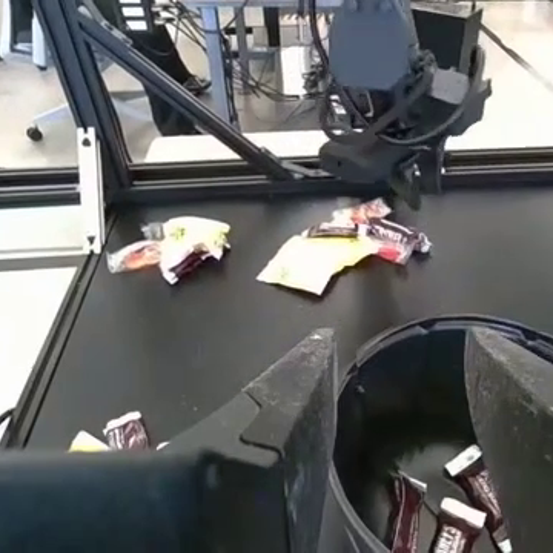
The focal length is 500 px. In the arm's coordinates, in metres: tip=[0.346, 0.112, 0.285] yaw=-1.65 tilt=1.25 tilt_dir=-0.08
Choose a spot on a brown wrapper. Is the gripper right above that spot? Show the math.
Brown wrapper: pixel (461, 519)
Going straight down, the gripper lands: below the image
Offset right in the image ≈ 0.061 m
Offset up in the image ≈ 0.086 m
Image right, in the arm's axes = (cos(yaw), sin(yaw)) = (cos(-1.65), sin(-1.65)) = (-0.079, -0.997)
Image up, in the arm's axes = (-sin(yaw), cos(yaw)) = (0.997, -0.079)
Move = offset right × image right + offset up × image up = 0.061 × (-0.079, -0.997) + 0.086 × (0.997, -0.079) = (0.081, -0.068) m
Target = tip + move = (0.346, 0.112) + (0.081, -0.068) = (0.427, 0.044) m
Distance to move = √(0.081² + (-0.068)²) = 0.106 m
Lined up (within 0.02 m)? 0.106 ≥ 0.02, so no
